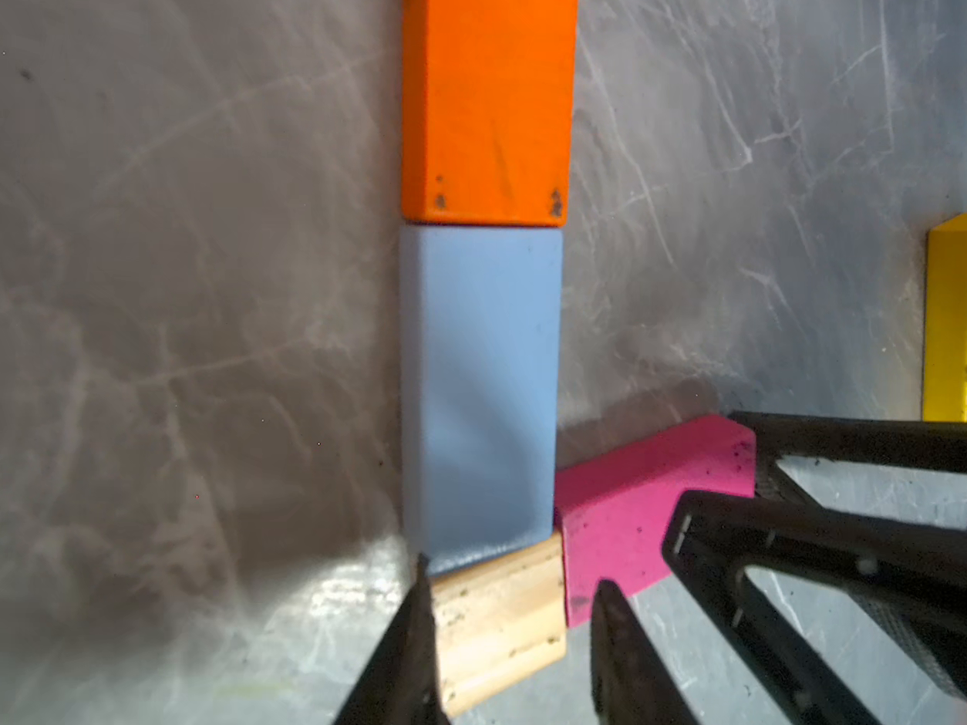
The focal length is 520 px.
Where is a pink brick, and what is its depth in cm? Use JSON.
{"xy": [618, 493], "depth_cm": 11.6}
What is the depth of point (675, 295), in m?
0.14
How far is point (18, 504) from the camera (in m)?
0.08
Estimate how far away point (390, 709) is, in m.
0.07
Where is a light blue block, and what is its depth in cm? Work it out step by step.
Location: (480, 278)
Endpoints: (474, 562), (482, 227)
Span in pixels = √((482 - 474)² + (562 - 227)²) = 335 px
Physical span ≈ 6.0 cm
Depth = focal length × physical span / span in pixels = 520 × 6.0 / 335 = 9.3 cm
